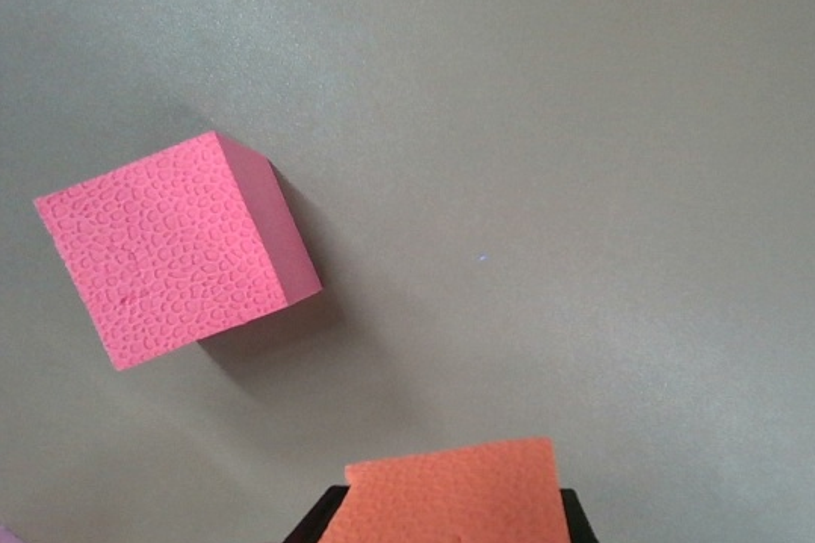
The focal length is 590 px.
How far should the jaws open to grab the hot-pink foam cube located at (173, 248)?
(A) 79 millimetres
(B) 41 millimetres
A
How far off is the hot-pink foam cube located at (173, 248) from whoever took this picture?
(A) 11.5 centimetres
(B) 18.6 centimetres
B
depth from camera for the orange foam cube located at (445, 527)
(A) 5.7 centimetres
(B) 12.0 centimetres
B
